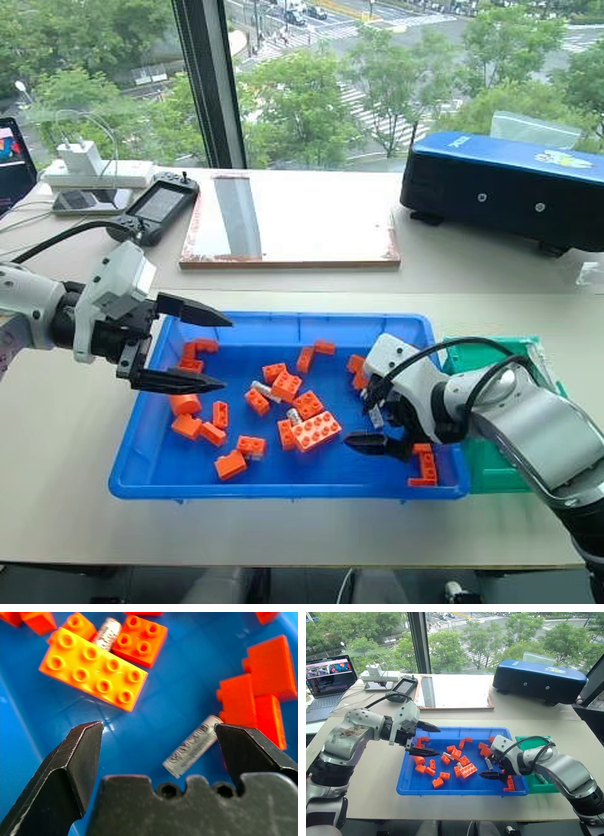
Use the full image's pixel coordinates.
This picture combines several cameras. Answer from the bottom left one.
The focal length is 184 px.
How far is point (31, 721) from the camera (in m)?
0.133
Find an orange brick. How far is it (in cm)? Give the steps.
Pixel: (258, 703)
Edges: (257, 725), (282, 720)
Size in the image = sqrt((282 - 257)^2 + (725 - 720)^2) = 25 px
Actual size ≈ 1.5 cm
Distance from the camera = focal length * actual size / size in the image = 184 * 1.5 / 25 = 11.0 cm
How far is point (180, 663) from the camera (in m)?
0.137
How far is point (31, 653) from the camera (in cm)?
14.2
